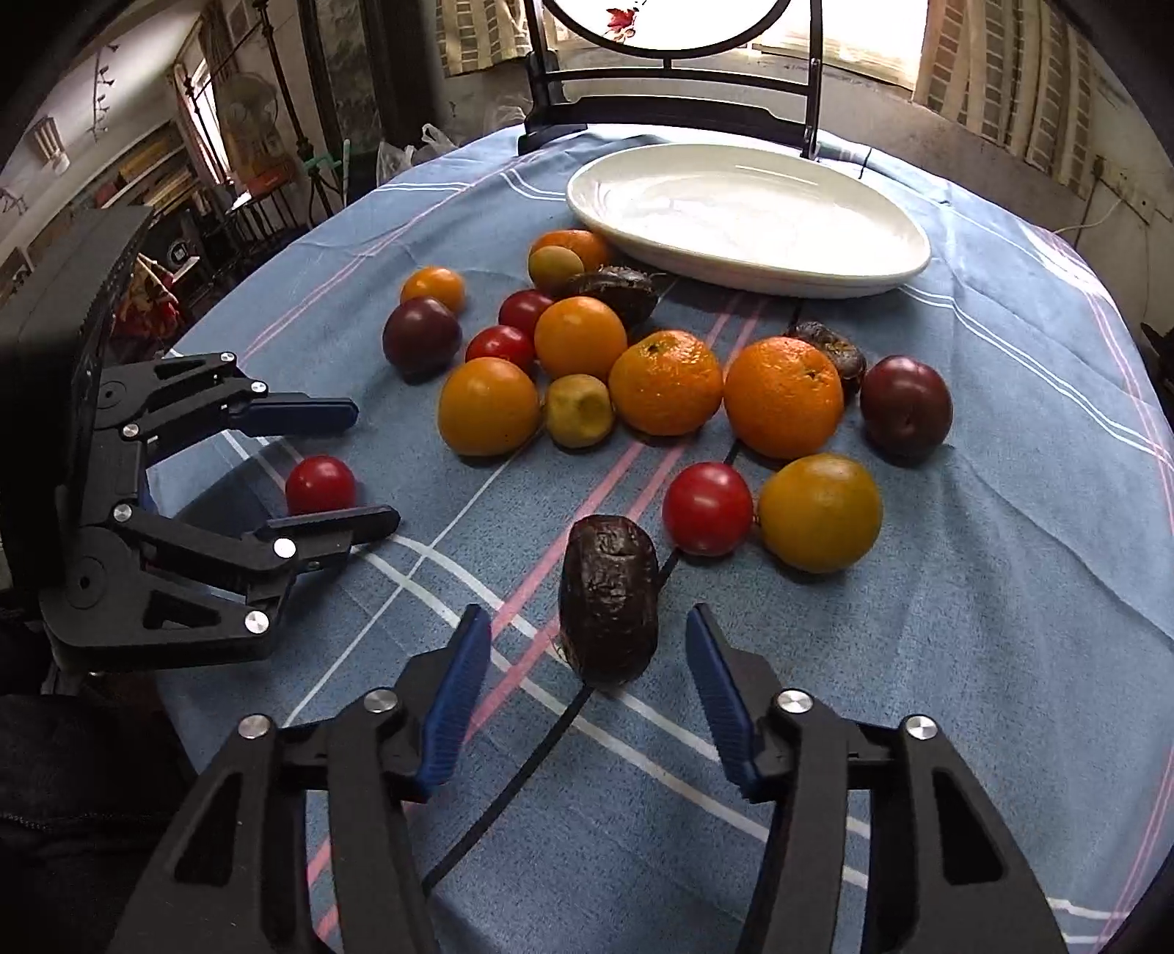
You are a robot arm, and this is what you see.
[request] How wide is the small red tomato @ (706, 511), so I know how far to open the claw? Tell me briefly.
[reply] Roughly 2.8 centimetres.
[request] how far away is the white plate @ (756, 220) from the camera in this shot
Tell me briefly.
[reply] I'd say 26.5 centimetres.
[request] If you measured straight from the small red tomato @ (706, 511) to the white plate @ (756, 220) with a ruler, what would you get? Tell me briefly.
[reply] It's about 26.0 centimetres.
